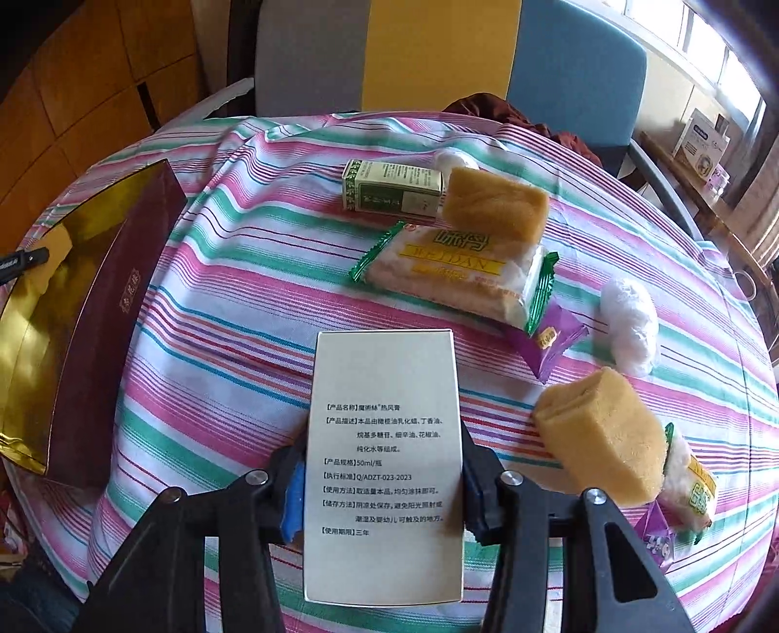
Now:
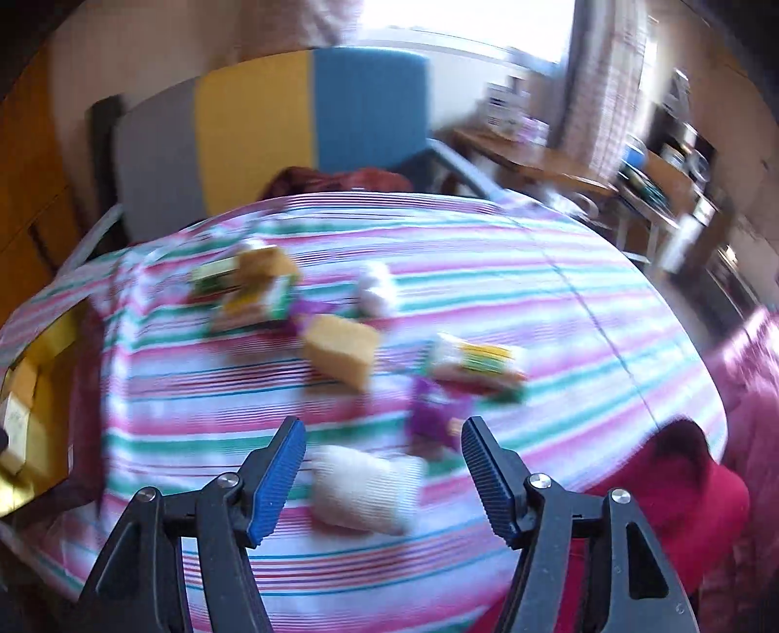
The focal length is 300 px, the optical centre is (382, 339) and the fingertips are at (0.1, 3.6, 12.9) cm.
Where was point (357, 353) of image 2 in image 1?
[645, 476]
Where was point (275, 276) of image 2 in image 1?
[529, 242]
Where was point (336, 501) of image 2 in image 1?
out of view
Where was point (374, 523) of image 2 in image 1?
out of view
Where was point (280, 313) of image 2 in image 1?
[530, 321]
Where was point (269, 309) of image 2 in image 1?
[520, 306]
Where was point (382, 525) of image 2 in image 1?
out of view
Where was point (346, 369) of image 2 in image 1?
[613, 487]
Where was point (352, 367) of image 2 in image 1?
[627, 491]
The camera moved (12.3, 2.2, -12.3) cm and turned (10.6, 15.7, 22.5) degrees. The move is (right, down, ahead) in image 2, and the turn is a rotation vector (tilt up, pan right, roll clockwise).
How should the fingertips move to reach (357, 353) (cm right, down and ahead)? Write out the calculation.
Same point in image 1: (645, 476)
Lens distortion: too large to triangulate
Depth by eye ≈ 22.3 cm
Right of the camera = (x - centre x) * depth / focal length = (357 - 382) * 22.3 / 300 = -1.9 cm
Down from the camera = (y - centre y) * depth / focal length = (353 - 339) * 22.3 / 300 = 1.0 cm
Offset = (right, down, depth) - fingertips = (-1.9, 1.0, 22.3) - (0.1, 3.6, 12.9) = (-2.0, -2.6, 9.4) cm
Between the fingers? no
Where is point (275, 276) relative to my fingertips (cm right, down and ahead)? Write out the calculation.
Same point in image 1: (529, 242)
Lens distortion: too large to triangulate
Depth by eye ≈ 28.5 cm
Right of the camera ≈ -10.8 cm
Down from the camera ≈ -6.4 cm
Offset = (right, down, depth) - fingertips = (-10.8, -6.4, 28.5) - (0.1, 3.6, 12.9) = (-10.9, -10.0, 15.6) cm
Between the fingers? no
